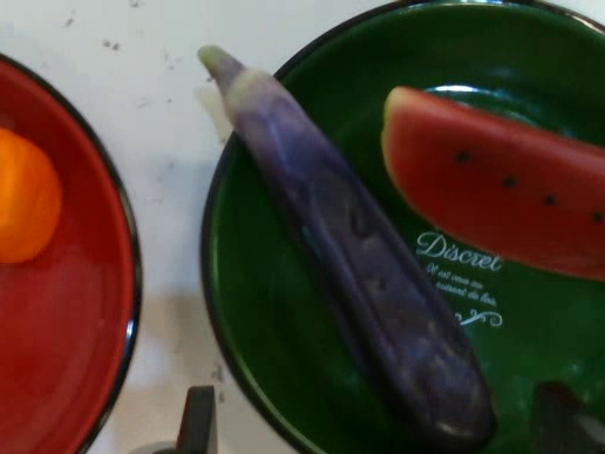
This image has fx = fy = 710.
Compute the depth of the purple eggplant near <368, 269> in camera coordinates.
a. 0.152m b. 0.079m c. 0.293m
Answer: c.
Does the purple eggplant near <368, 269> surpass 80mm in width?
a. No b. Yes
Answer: a.
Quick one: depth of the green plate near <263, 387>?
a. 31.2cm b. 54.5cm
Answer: a.
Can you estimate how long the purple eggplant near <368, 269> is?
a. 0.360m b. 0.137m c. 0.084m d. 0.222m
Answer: d.
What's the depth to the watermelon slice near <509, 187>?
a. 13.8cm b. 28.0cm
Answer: b.
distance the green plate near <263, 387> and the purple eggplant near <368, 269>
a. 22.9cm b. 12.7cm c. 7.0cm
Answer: c.
